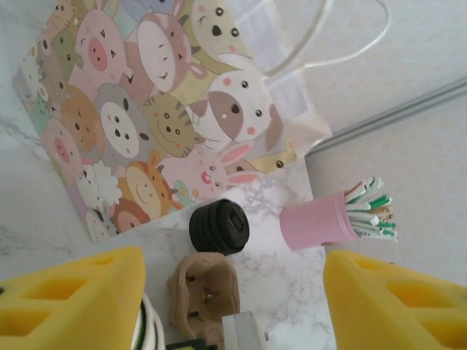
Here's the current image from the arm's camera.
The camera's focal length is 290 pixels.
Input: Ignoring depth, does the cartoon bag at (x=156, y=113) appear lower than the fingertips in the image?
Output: No.
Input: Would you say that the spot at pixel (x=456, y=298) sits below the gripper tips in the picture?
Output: Yes.
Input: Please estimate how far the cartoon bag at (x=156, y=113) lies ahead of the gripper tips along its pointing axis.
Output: The cartoon bag at (x=156, y=113) is 14.7 centimeters ahead.
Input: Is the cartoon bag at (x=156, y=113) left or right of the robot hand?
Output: The answer is left.
